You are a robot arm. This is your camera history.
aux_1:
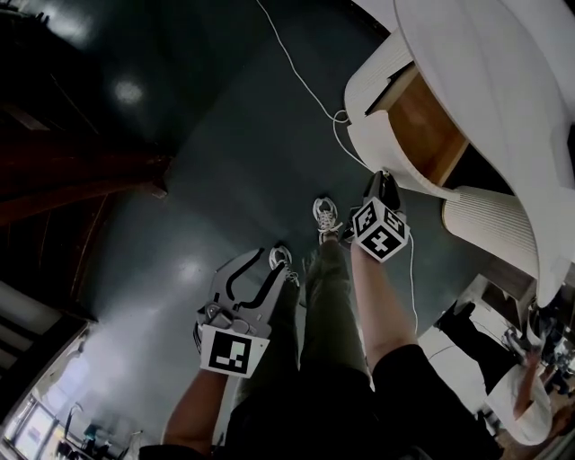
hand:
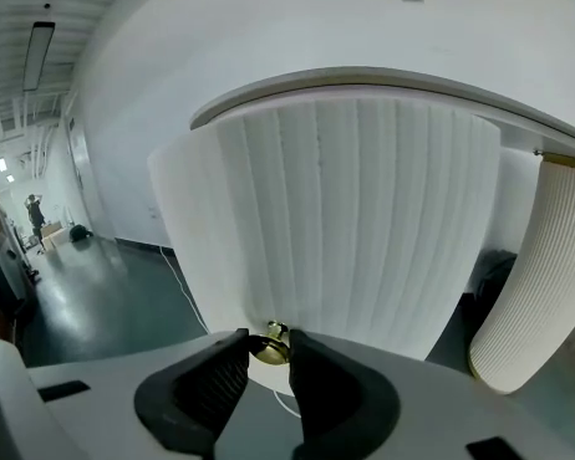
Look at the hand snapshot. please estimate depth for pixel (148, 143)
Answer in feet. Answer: Maybe 5 feet.
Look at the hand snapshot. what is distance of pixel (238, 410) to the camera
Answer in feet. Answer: The depth is 2 feet.
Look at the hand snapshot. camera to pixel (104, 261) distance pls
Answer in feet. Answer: I'd estimate 6 feet.
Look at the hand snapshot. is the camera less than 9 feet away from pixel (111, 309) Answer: yes
